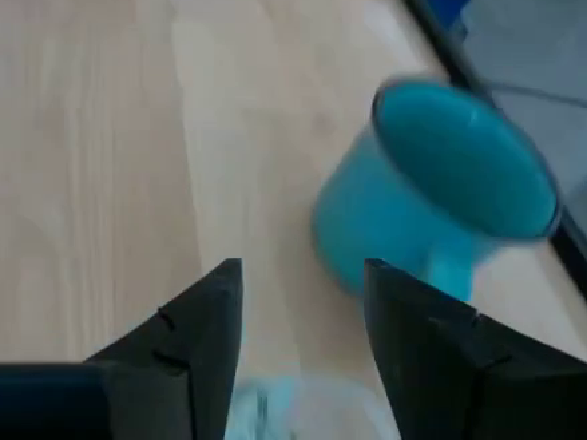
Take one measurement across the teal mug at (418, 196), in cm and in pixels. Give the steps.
Physical span ≈ 8.8 cm
Edge pixels: (346, 155), (500, 244)
Span in pixels = √((500 − 346)² + (244 − 155)²) = 178 px
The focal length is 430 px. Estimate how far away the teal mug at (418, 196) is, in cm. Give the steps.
Distance from the camera = focal length × physical span / span in pixels = 430 × 8.8 / 178 = 21.3 cm
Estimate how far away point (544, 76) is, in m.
2.578
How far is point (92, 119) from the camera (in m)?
0.277
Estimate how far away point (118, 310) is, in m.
0.214
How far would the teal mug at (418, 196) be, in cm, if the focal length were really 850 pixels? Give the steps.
Distance from the camera = focal length × physical span / span in pixels = 850 × 8.8 / 178 = 42.0 cm
